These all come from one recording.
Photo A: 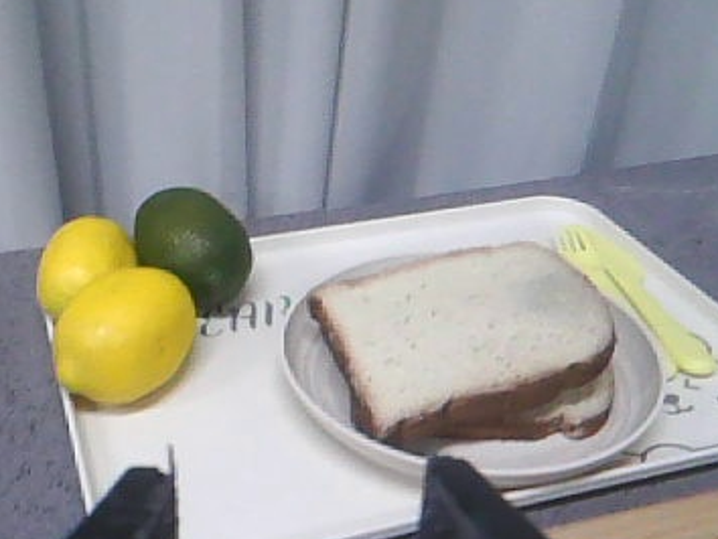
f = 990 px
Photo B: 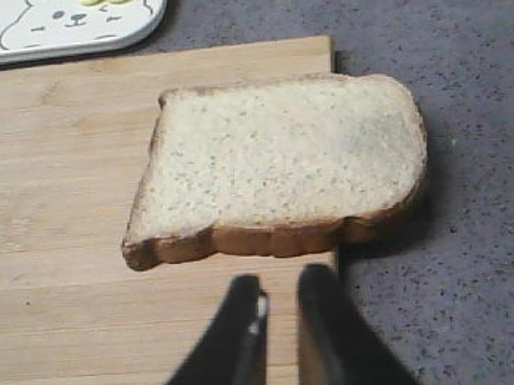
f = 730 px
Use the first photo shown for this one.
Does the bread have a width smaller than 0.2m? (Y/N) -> Y
